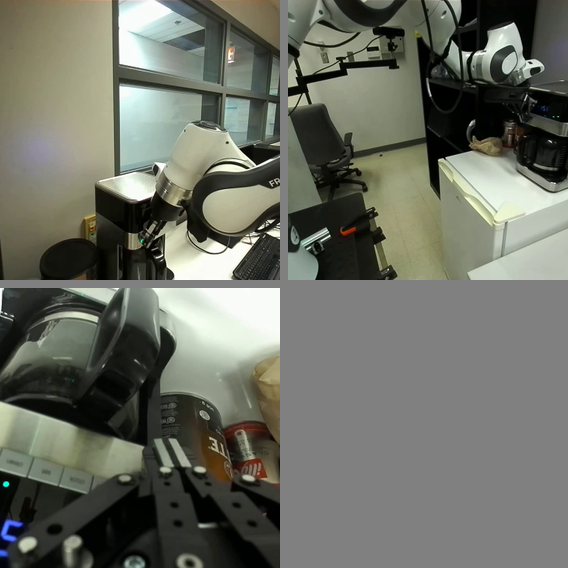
I'd like the distance from the camera to the buttons @ (13, 462).
14.4 cm
What's the as-the-crow-flies distance from the buttons @ (13, 462) to point (78, 313)?
21.2 cm
Can you tell me which is farther away, point (275, 304) or point (200, 389)?
Point (200, 389)
Compare point (6, 414) with point (78, 313): which one is closer to the camera?
Point (6, 414)
Determine whether point (89, 341) is positioned at a distance of less than 10 cm from the camera. True or false?
False
In this picture, how far from the camera is point (183, 546)?
7.8 cm
Let me check the distance from point (275, 550) to point (183, 546).
2.4 cm
Quick one: depth of point (275, 550)?
7.9 cm
